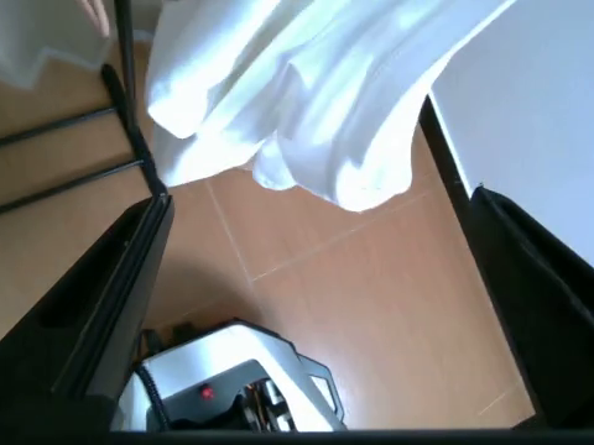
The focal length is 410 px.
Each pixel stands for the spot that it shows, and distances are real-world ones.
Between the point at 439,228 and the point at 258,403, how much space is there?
3.021ft

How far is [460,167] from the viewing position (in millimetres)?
1476

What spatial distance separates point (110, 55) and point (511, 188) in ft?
4.271

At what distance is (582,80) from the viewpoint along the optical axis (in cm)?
101.6

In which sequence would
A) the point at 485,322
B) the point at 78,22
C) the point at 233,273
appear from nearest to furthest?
the point at 78,22, the point at 233,273, the point at 485,322

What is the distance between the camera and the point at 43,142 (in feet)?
3.545

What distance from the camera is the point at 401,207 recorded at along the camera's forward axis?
1489 mm

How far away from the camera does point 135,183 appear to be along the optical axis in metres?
1.158

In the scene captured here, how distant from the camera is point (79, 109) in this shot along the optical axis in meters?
1.128

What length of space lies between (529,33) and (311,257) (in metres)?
0.875

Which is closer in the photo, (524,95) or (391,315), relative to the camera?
(524,95)

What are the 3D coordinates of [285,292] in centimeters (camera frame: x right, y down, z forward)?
(-3.9, 22.1, 129.3)

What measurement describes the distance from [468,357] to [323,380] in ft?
2.316

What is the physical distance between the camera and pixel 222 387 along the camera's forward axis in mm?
963

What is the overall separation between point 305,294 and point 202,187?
18.52 inches

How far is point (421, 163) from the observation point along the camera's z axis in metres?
1.544

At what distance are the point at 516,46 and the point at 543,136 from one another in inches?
10.29

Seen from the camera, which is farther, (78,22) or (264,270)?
(264,270)

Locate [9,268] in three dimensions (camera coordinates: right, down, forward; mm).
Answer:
(-747, 121, 1033)

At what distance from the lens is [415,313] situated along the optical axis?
145.7cm

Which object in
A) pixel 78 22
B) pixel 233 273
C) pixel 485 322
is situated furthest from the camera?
pixel 485 322

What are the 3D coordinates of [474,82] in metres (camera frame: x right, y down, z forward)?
(0.558, -0.443, 1.288)
